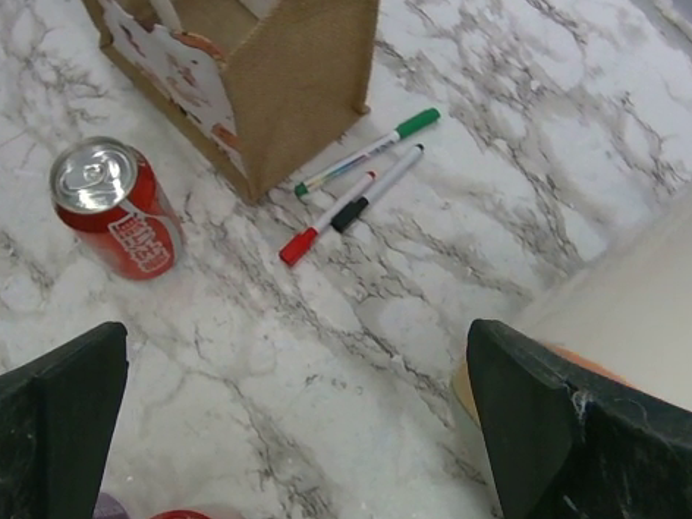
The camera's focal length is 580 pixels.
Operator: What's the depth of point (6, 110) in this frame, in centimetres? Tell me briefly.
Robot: I'd say 49.2 cm.
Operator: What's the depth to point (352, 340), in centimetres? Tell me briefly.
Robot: I'd say 43.3 cm.
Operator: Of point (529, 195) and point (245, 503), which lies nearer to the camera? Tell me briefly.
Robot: I'd say point (245, 503).
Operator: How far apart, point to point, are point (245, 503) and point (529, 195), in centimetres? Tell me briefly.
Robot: I'd say 32.5 cm.
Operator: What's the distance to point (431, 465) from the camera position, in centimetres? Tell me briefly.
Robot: It's 40.4 cm away.
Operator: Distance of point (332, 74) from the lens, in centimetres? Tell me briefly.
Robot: 43.2 cm or so.
